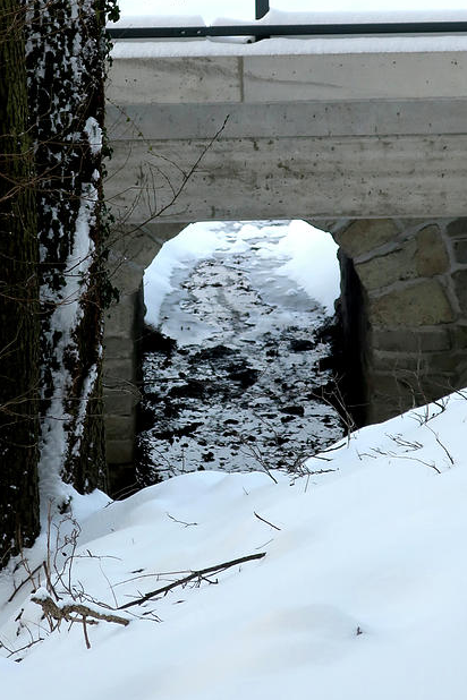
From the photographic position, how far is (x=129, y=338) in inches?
557

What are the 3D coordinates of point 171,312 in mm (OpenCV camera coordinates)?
(-592, -364, 21277)

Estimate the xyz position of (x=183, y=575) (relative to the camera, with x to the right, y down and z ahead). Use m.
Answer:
(-0.14, 0.62, 6.06)

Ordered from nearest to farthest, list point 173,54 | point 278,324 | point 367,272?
point 173,54
point 367,272
point 278,324

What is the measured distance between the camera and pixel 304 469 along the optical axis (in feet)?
24.7

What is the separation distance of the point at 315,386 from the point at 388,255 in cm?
389

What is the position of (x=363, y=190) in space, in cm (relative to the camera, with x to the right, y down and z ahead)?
(67, -83, 1149)

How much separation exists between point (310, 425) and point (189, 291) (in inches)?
246

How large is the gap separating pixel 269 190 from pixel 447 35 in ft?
3.96

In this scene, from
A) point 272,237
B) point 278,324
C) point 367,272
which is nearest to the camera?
point 367,272

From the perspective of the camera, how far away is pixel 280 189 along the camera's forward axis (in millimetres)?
11424

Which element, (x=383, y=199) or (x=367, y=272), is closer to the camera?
(x=383, y=199)

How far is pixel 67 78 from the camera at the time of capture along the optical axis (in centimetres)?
799

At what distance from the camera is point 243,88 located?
1097cm

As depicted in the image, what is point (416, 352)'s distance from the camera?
46.5 ft

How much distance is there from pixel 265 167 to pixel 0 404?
13.7 feet

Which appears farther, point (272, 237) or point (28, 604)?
point (272, 237)

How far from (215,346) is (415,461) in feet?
44.1

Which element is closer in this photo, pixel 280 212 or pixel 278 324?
pixel 280 212

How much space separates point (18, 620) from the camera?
6.66 m

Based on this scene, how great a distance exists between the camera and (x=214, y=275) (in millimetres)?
23842

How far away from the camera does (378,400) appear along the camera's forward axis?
1437 cm

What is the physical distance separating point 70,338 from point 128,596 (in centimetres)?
245
